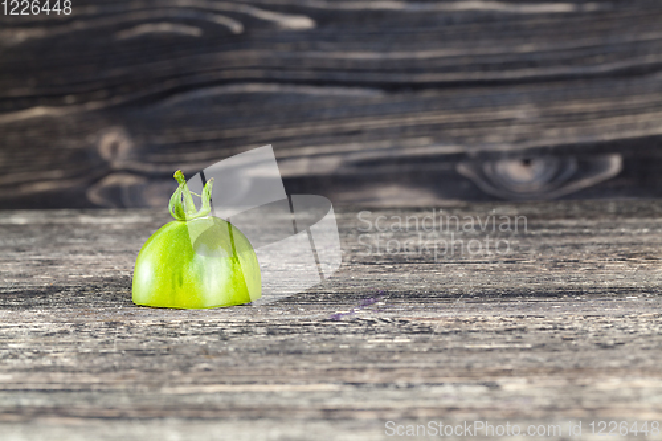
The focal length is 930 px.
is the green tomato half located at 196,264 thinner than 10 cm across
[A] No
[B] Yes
[B]
